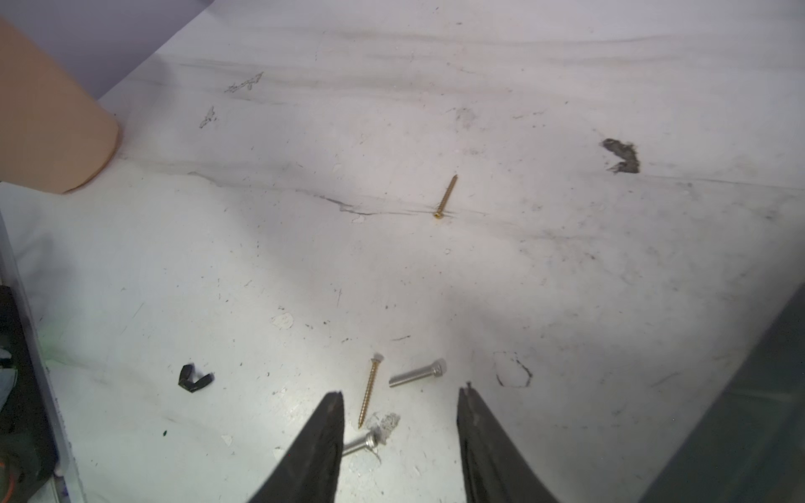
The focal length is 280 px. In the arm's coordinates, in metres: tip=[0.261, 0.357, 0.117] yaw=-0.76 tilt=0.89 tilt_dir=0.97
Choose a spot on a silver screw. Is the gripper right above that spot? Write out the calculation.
Silver screw: at (434, 369)
Going straight down, the gripper lands at: (424, 389)
Offset right in the image ≈ 0.007 m
Offset up in the image ≈ 0.011 m
Image right, in the arm's axes = (cos(yaw), sin(yaw)) = (cos(-0.76), sin(-0.76)) = (0.725, -0.689)
Image up, in the arm's axes = (-sin(yaw), cos(yaw)) = (0.689, 0.725)
Move = offset right · image right + offset up · image up = 0.007 · (0.725, -0.689) + 0.011 · (0.689, 0.725) = (0.013, 0.003) m
Target = tip + move = (0.261, 0.357) + (0.013, 0.003) = (0.274, 0.360) m
Distance to move = √(0.013² + 0.003²) = 0.013 m
Lined up (within 0.02 m)? 0.013 < 0.02, so yes
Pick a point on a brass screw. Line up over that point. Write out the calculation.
Brass screw: at (440, 212)
Going straight down, the gripper lands at: (424, 389)
Offset right in the image ≈ 0.018 m
Offset up in the image ≈ 0.116 m
Image right, in the arm's axes = (cos(yaw), sin(yaw)) = (cos(-0.76), sin(-0.76)) = (0.725, -0.689)
Image up, in the arm's axes = (-sin(yaw), cos(yaw)) = (0.689, 0.725)
Move = offset right · image right + offset up · image up = 0.018 · (0.725, -0.689) + 0.116 · (0.689, 0.725) = (0.093, 0.072) m
Target = tip + move = (0.261, 0.357) + (0.093, 0.072) = (0.354, 0.429) m
Distance to move = √(0.093² + 0.072²) = 0.118 m
Lined up before moving (within 0.02 m)? 0.118 ≥ 0.02, so no
